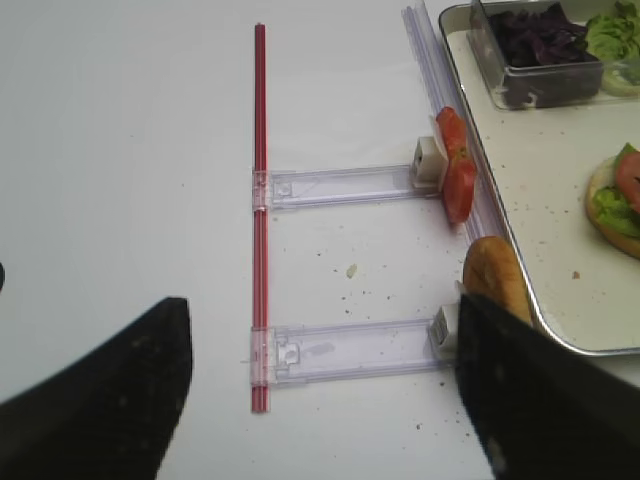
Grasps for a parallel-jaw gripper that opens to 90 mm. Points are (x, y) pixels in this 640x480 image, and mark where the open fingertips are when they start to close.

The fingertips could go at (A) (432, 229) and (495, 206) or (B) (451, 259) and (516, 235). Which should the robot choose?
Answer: A

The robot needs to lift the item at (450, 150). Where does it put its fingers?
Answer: [[407, 182], [482, 152]]

